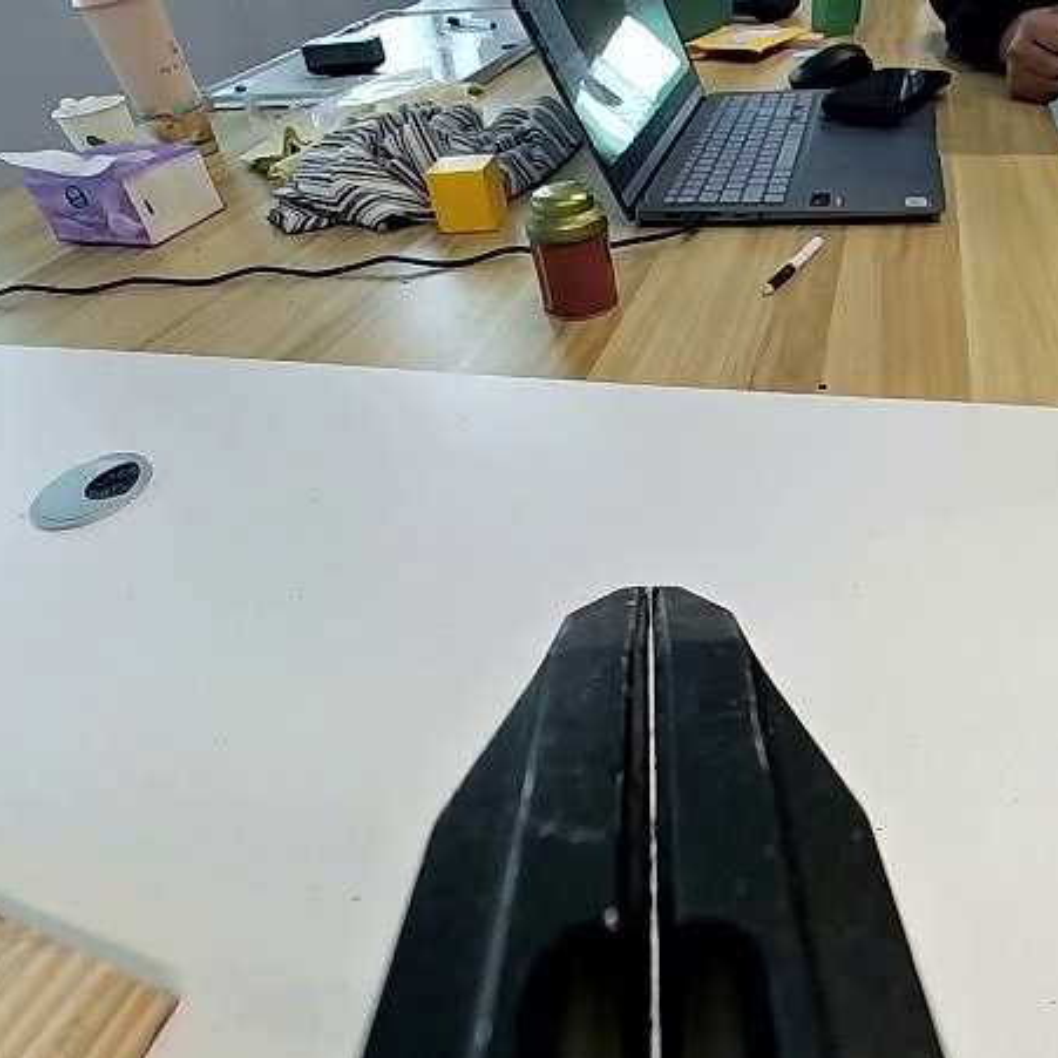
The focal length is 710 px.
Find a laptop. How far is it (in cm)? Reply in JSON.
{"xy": [728, 116], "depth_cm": 74.3}
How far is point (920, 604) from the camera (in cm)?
27.6
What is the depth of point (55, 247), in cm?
71.6
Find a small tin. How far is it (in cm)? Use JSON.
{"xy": [571, 249], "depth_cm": 47.0}
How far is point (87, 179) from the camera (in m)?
0.648
